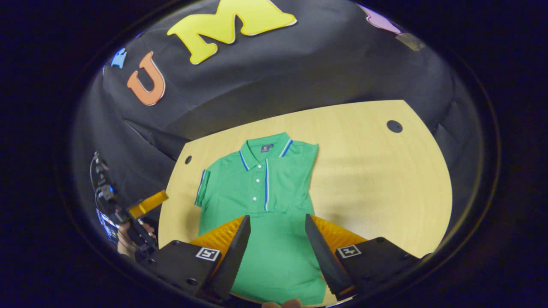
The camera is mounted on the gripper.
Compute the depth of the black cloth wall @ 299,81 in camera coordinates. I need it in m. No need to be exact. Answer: The black cloth wall @ 299,81 sits about 0.34 m away.
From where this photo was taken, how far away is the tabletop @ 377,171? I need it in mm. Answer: 237 mm or so.
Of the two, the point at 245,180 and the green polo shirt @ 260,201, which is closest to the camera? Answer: The green polo shirt @ 260,201.
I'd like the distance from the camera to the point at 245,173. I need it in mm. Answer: Looks like 383 mm.
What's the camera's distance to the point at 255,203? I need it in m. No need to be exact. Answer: It's about 0.31 m away.
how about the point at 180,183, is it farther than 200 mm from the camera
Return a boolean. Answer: true
